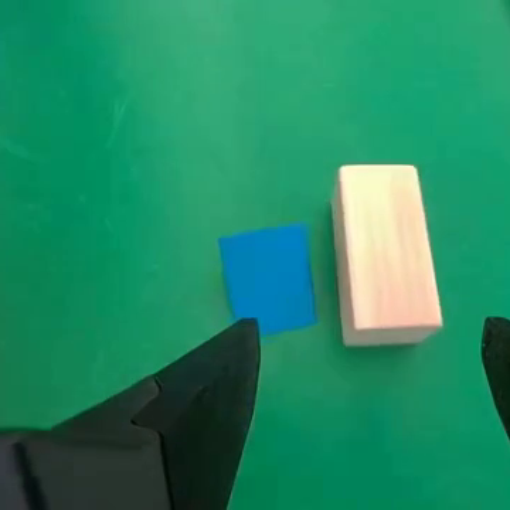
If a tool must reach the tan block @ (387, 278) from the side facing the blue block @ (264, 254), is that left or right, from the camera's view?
left
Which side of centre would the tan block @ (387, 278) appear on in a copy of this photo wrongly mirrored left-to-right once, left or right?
left
